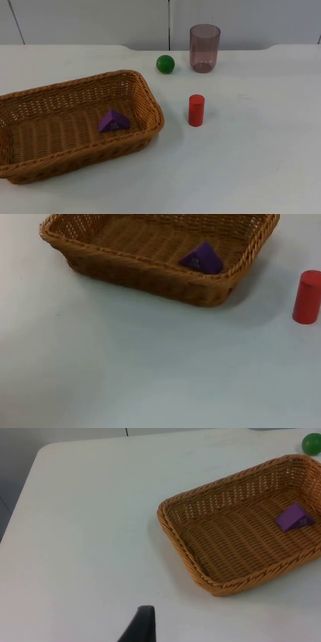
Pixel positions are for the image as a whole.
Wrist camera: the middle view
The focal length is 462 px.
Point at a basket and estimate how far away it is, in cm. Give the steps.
Position in the image: (137, 271)
Edge pixels: (43, 221), (256, 256)
Size in the image = √((256 − 43)² + (256 − 221)²) = 216 px
Physical size ≈ 30.3 cm
Distance = focal length × physical size ÷ size in the image = 462 × 30.3 ÷ 216 = 64.8 cm
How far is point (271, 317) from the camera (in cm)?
58.1
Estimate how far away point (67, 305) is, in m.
0.631
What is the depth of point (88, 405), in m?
0.510
